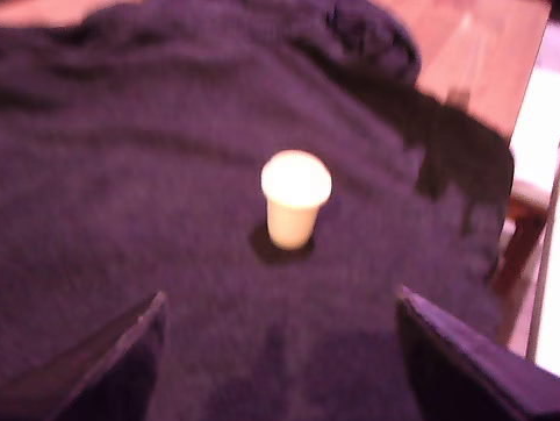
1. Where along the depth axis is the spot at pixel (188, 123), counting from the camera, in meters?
0.364 m
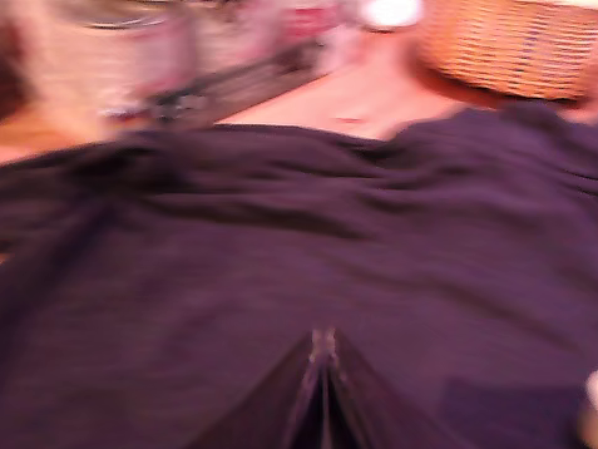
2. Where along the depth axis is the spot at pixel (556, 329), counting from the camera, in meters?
0.375 m
